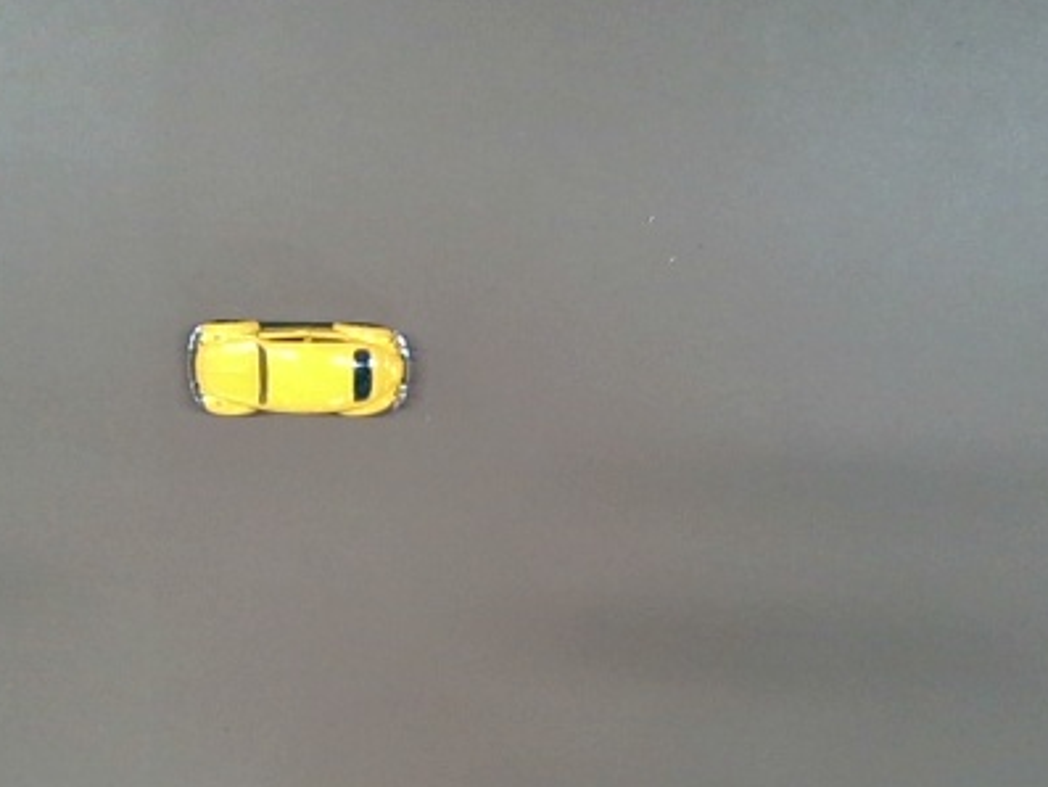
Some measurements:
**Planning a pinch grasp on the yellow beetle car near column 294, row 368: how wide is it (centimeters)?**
Best guess: 4.5 centimeters.

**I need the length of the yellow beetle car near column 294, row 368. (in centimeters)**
I'd guess 11.2 centimeters.

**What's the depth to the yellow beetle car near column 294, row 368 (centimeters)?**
Depth: 50.2 centimeters.

